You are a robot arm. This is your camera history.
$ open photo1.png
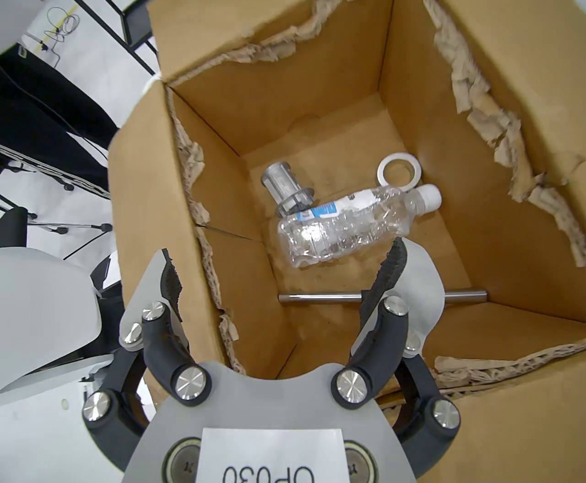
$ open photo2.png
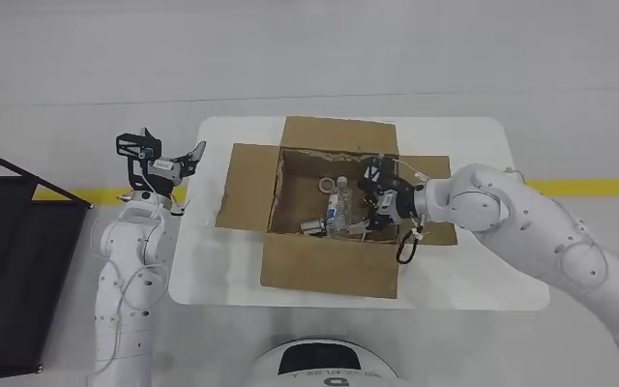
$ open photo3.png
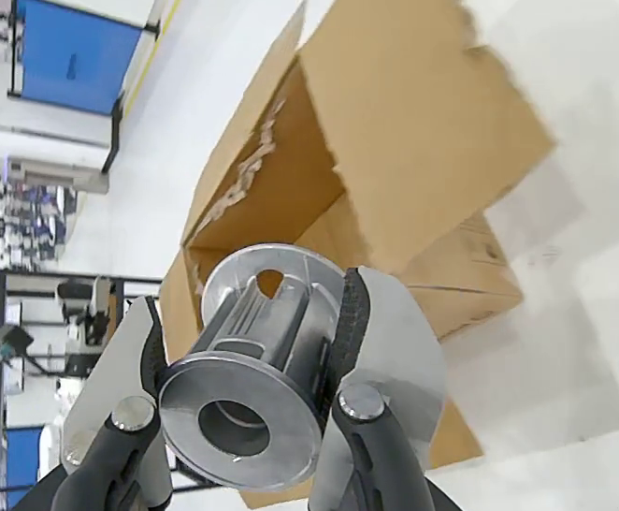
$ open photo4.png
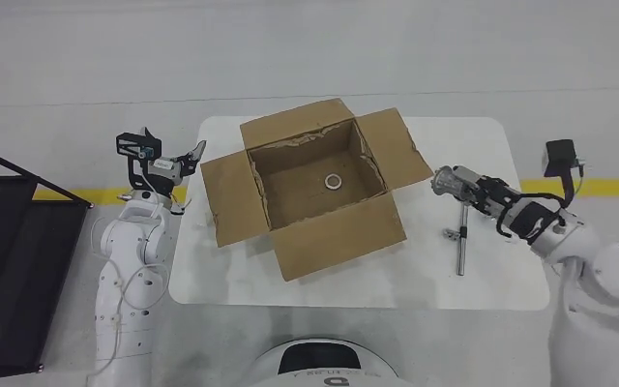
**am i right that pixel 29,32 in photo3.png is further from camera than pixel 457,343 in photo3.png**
Yes

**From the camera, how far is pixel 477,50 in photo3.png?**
About 0.26 meters

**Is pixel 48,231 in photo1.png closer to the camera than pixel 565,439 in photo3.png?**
No

